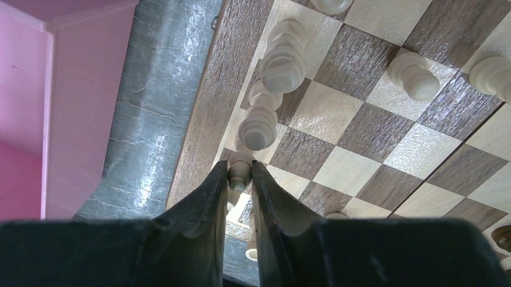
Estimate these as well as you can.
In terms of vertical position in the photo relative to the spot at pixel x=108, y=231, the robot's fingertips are further up.
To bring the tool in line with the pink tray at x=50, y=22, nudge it left.
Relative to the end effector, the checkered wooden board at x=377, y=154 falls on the right.
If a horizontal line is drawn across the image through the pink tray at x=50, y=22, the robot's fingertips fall below it.
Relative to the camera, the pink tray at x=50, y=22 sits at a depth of 10 centimeters.
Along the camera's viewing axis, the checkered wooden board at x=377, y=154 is 16 centimeters out.
